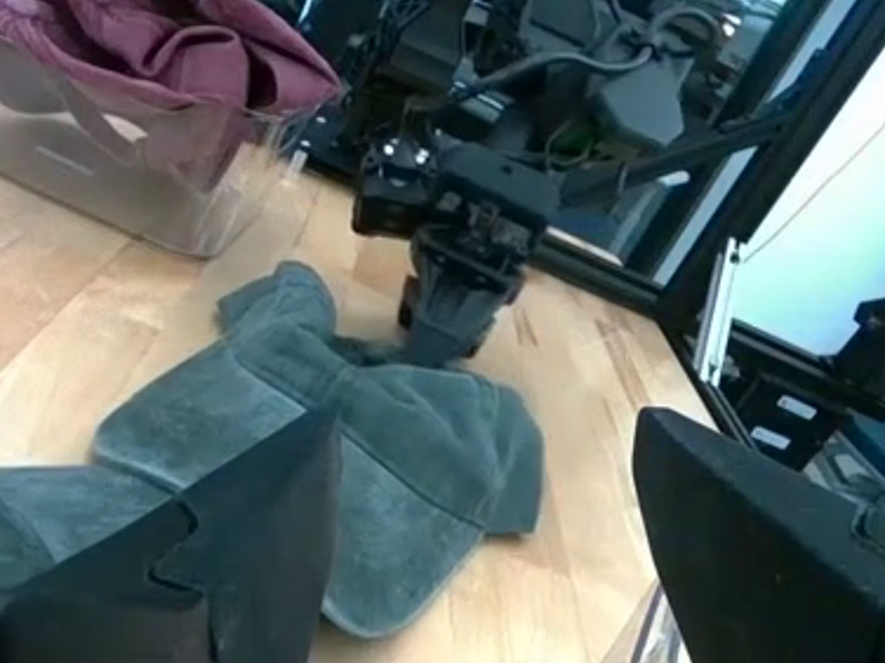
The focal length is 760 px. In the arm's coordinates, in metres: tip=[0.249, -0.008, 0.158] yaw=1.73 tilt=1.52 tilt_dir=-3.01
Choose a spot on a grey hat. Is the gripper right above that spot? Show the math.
Grey hat: at (438, 487)
Spot straight below the gripper: below the image
Offset right in the image ≈ 0.072 m
Offset up in the image ≈ 0.194 m
Image right, in the arm's axes = (cos(yaw), sin(yaw)) = (cos(1.73), sin(1.73)) = (-0.159, 0.987)
Image up, in the arm's axes = (-sin(yaw), cos(yaw)) = (-0.987, -0.159)
Move = offset right · image right + offset up · image up = 0.072 · (-0.159, 0.987) + 0.194 · (-0.987, -0.159) = (-0.203, 0.040) m
Target = tip + move = (0.249, -0.008) + (-0.203, 0.040) = (0.046, 0.032) m
Length of the move = √((-0.203)² + 0.040²) = 0.207 m
Lined up (within 0.02 m)? 0.207 ≥ 0.02, so no
